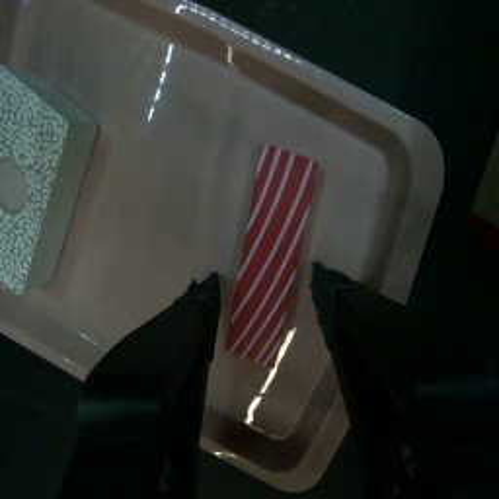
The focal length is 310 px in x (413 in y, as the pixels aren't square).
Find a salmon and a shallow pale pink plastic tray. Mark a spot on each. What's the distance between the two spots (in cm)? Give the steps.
Salmon: pixel (275, 252), depth ≈ 14.8 cm
Shallow pale pink plastic tray: pixel (388, 178), depth ≈ 14.2 cm
Offset in the image plane ≈ 5.8 cm
Depth offset = 14.8 − 14.2 = 0.6 cm
Distance = √(offset in the image plane² + depth offset²) = √(5.8² + 0.6²) = 5.8 cm
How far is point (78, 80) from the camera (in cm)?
16.5
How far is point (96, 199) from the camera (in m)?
0.174
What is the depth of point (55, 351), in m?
0.184
